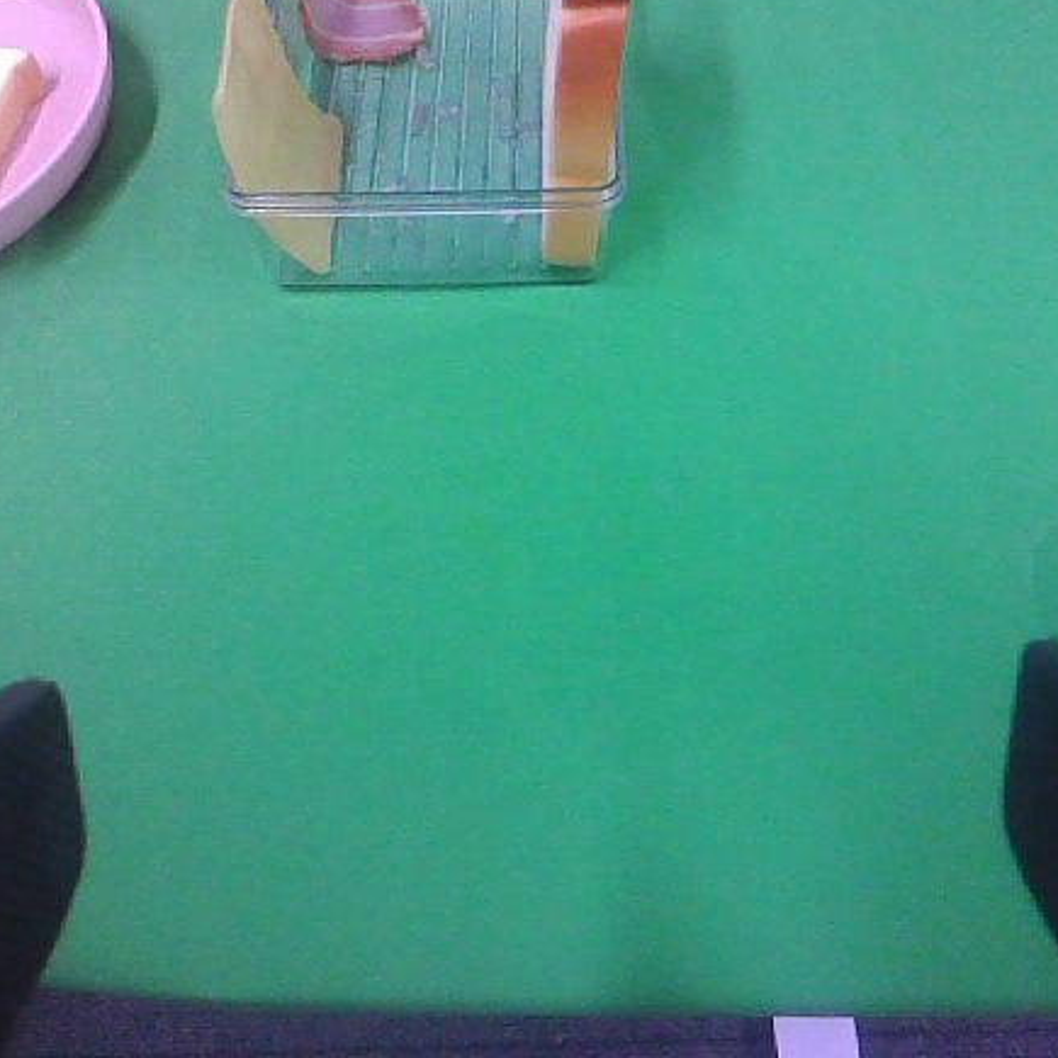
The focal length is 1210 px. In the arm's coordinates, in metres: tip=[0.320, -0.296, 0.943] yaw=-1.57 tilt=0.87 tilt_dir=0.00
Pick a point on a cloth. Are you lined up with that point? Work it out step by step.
Cloth: at (716, 499)
Spot straight below the gripper: (496, 967)
Offset right in the image ≈ 0.067 m
Offset up in the image ≈ 0.132 m
Image right, in the arm's axes = (cos(yaw), sin(yaw)) = (cos(-1.57), sin(-1.57)) = (0.001, -1.000)
Image up, in the arm's axes = (-sin(yaw), cos(yaw)) = (1.000, 0.001)
Move = offset right * image right + offset up * image up = 0.067 * (0.001, -1.000) + 0.132 * (1.000, 0.001) = (0.132, -0.067) m
Goal = tip + move = (0.320, -0.296) + (0.132, -0.067) = (0.452, -0.363) m
Distance to move = sqrt(0.132^2 + (-0.067)^2) = 0.148 m
Lined up (within 0.02 m)? 0.148 >= 0.02, so no
